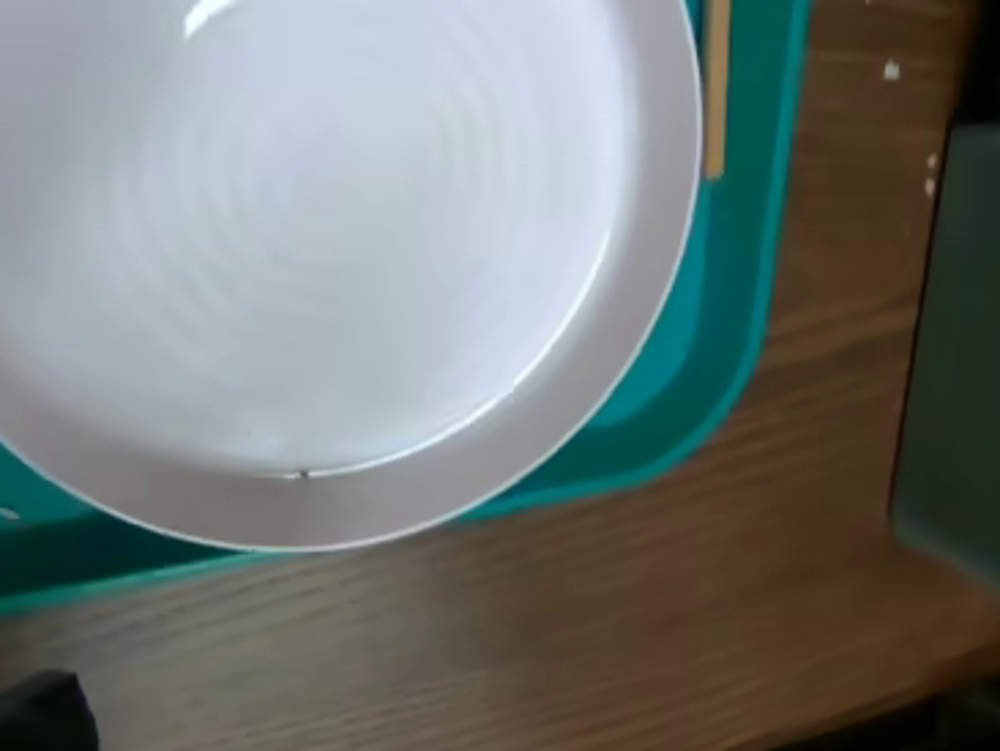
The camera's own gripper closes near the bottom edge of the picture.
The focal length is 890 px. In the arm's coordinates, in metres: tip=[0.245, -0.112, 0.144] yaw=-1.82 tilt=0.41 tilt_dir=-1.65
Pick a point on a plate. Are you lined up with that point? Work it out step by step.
Plate: at (271, 217)
Where the gripper would land: (275, 329)
Error right in the image ≈ 0.001 m
Error up in the image ≈ 0.028 m
Image right, in the arm's axes = (cos(yaw), sin(yaw)) = (cos(-1.82), sin(-1.82)) = (-0.247, -0.969)
Image up, in the arm's axes = (-sin(yaw), cos(yaw)) = (0.969, -0.247)
Move = error right × image right + error up × image up = 0.001 × (-0.247, -0.969) + 0.028 × (0.969, -0.247) = (0.027, -0.008) m
Target = tip + move = (0.245, -0.112) + (0.027, -0.008) = (0.272, -0.120) m
Distance to move = √(0.027² + (-0.008)²) = 0.028 m
Lined up (within 0.02 m)? 0.028 ≥ 0.02, so no
